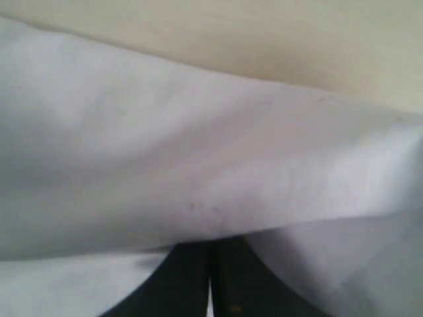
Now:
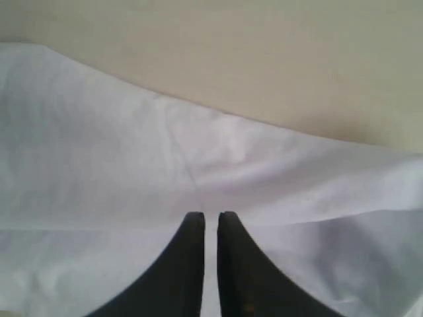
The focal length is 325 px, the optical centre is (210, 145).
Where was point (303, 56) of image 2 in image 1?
out of view
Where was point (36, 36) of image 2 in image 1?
out of view
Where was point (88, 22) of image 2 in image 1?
out of view
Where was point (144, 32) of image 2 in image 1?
out of view
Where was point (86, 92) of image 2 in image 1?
out of view
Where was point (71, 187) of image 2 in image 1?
out of view
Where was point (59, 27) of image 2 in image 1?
out of view
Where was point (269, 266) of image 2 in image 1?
on the gripper
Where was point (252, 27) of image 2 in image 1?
out of view
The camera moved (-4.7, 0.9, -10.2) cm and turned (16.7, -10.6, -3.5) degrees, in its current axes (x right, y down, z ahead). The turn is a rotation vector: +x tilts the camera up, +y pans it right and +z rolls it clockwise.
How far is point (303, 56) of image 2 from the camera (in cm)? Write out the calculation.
Match in image 1: out of view, so can't triangulate
Depth by eye ~ 20.6 cm
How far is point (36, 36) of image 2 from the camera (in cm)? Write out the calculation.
Match in image 1: out of view, so can't triangulate
Depth by eye ~ 24.9 cm
